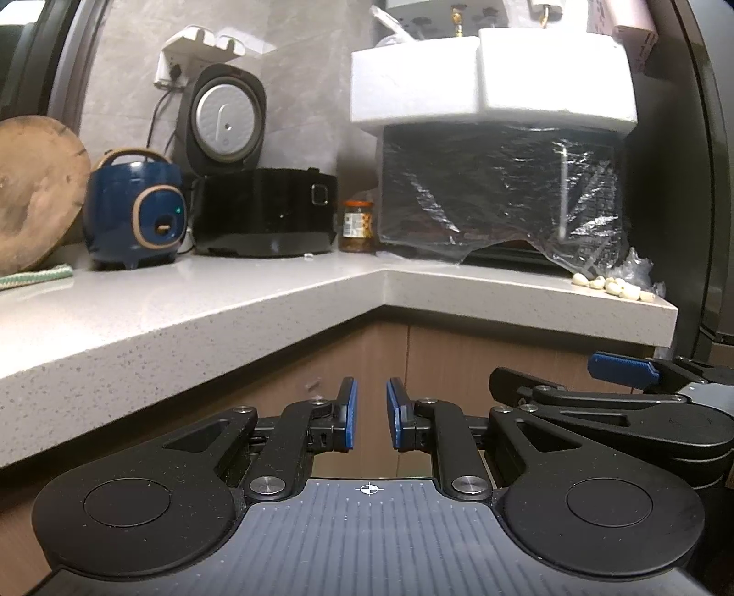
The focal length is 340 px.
(1) Would the spot at pixel (255,350) be farther from the viewpoint than the spot at pixel (606,193)?
1) Yes 2) No
Solution: 2)
(2) Would the spot at pixel (98,414) be farther from the viewpoint than the spot at pixel (505,445)?
1) Yes 2) No
Solution: 1)
(3) Would the spot at pixel (209,159) be farther from the viewpoint than the spot at pixel (345,328)?
1) No 2) Yes
Solution: 2)
